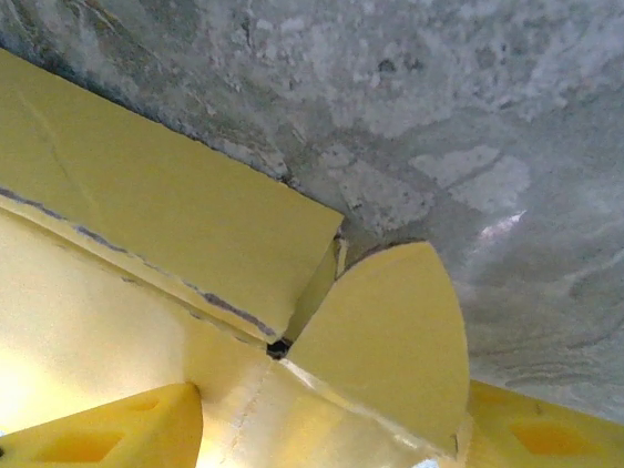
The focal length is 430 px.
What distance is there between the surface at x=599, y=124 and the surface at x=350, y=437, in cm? 6.1
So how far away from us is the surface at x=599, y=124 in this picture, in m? 0.055
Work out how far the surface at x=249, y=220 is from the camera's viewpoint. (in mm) 75
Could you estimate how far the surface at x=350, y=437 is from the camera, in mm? 75
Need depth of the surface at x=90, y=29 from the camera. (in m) 0.078
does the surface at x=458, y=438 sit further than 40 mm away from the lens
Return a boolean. true
